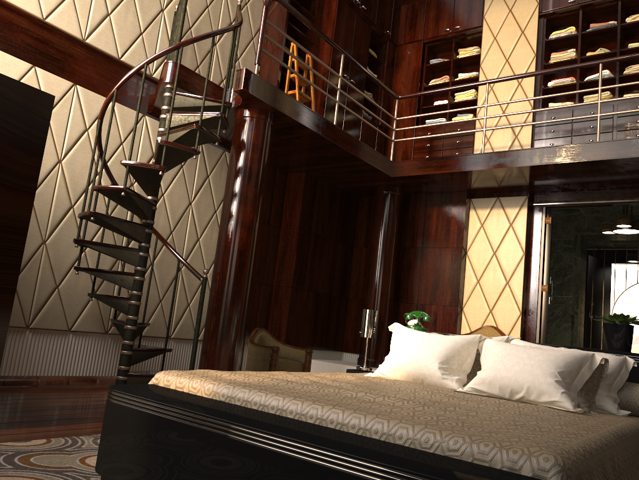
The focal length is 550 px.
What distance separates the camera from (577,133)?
5430mm

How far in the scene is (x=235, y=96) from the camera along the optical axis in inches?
170

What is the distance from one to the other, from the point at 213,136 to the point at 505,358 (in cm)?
239

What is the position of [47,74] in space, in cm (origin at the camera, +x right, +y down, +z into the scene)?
(-190, -116, 386)

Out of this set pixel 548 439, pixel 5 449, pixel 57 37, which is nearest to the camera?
pixel 548 439

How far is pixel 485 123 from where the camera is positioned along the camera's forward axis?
5198 mm

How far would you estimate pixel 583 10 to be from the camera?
5.72 m

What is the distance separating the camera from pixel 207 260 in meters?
5.04

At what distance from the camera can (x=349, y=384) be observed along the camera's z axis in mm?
2194

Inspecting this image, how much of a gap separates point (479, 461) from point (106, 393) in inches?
123

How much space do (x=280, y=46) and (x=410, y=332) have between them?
8.48 ft

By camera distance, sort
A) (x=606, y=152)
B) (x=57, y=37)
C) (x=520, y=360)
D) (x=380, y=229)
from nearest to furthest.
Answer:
(x=520, y=360) → (x=57, y=37) → (x=606, y=152) → (x=380, y=229)

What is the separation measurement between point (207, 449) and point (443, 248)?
15.3ft

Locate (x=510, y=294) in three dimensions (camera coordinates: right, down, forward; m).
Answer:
(1.88, 0.53, 5.44)

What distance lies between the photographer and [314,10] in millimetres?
6066

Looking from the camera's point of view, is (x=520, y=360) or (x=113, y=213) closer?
(x=520, y=360)

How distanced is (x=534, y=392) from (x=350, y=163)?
337 centimetres

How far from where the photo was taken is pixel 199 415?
1543 mm

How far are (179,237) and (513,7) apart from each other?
4342 millimetres

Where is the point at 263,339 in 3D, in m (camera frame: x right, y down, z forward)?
(-0.50, 0.89, 4.95)

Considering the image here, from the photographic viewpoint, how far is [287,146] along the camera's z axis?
507 cm

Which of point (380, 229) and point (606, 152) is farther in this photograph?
point (380, 229)

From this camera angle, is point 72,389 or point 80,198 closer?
point 72,389
